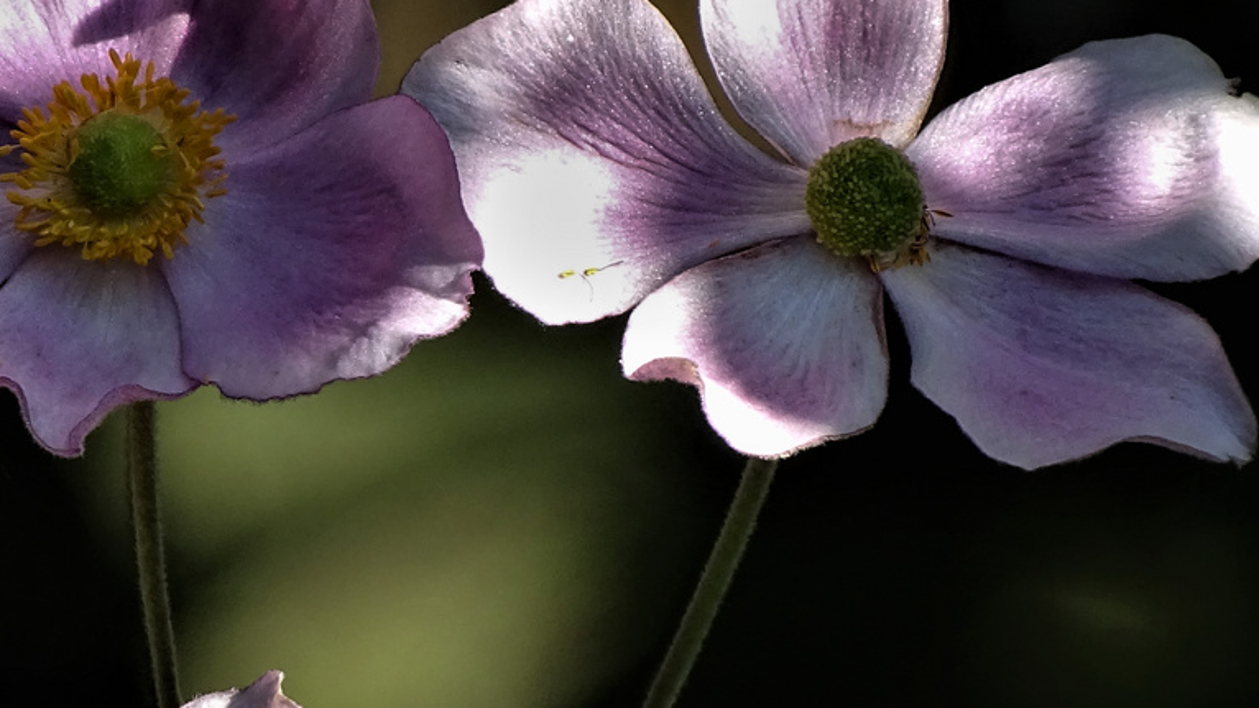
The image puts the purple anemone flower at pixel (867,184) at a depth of 8.7 in.
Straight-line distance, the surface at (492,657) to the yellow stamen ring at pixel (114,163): 3.3 in.
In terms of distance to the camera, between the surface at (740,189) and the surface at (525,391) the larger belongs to the surface at (525,391).
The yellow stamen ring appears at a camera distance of 8.7 in.
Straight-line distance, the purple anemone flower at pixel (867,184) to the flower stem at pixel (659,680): 1.4 in.
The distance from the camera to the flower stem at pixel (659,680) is 8.8 in.
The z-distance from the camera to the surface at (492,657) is 11.5 in.
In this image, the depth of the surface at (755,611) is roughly 11.3 in.
